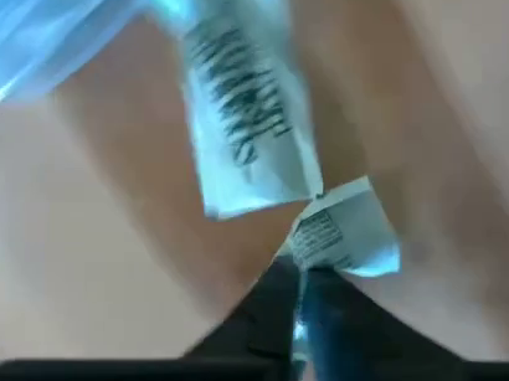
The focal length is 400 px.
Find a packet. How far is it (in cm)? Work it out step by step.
Pixel: (222, 19)
Opposite edges: (186, 101), (299, 75)
Size in pixels = sqrt((299 - 186)^2 + (101 - 75)^2) = 116 px
Real size: about 2.5 cm
Depth = focal length * real size / size in pixels = 400 * 2.5 / 116 = 8.6 cm
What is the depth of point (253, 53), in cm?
8.1
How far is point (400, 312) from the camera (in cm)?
10.0
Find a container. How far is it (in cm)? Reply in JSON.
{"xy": [37, 27], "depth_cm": 8.7}
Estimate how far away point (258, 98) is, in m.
0.083
